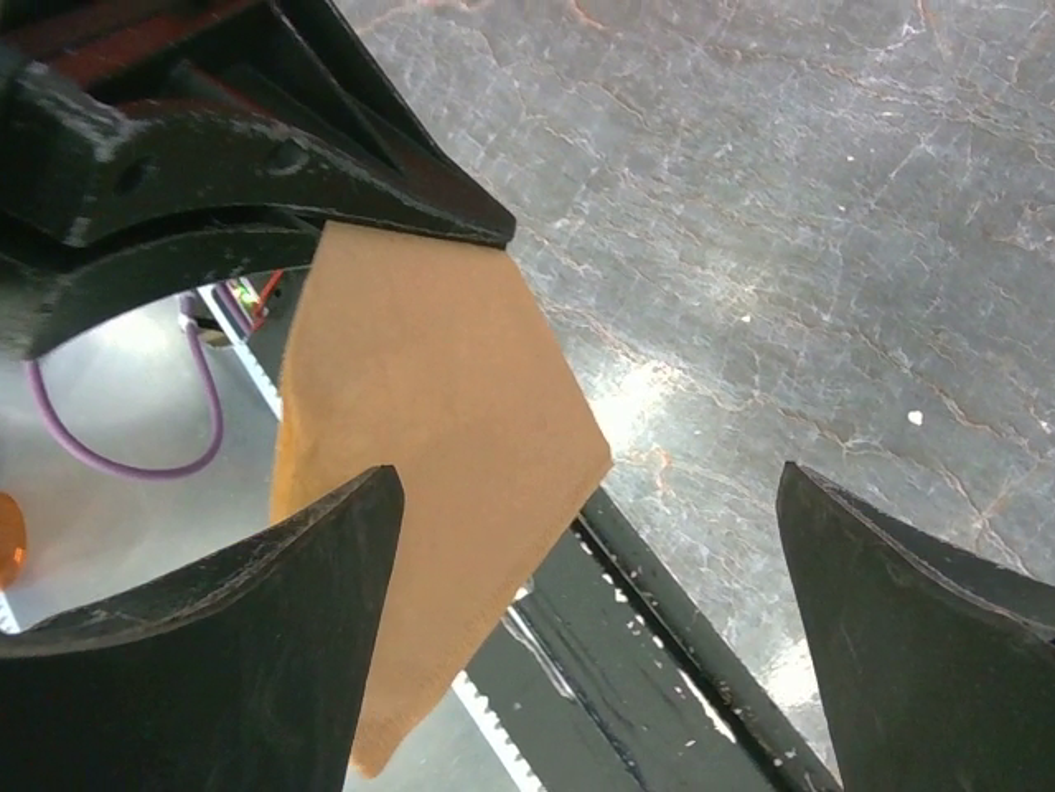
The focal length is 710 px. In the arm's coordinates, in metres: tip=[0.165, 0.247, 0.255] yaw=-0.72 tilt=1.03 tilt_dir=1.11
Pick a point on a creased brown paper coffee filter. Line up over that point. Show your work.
Creased brown paper coffee filter: at (427, 380)
Spot straight below the gripper: (774, 470)
Gap right in the image: about -0.034 m
Gap up in the image: about 0.022 m
Image right, in the arm's axes = (cos(yaw), sin(yaw)) = (cos(-0.72), sin(-0.72)) = (0.752, -0.659)
Image up, in the arm's axes = (-sin(yaw), cos(yaw)) = (0.659, 0.752)
Move = gap right * image right + gap up * image up = -0.034 * (0.752, -0.659) + 0.022 * (0.659, 0.752) = (-0.011, 0.039) m
New position = tip + move = (0.165, 0.247) + (-0.011, 0.039) = (0.154, 0.286) m
Length of the move = sqrt((-0.011)^2 + 0.039^2) = 0.041 m
Lined up before the move (within 0.02 m)? 0.041 >= 0.02, so no
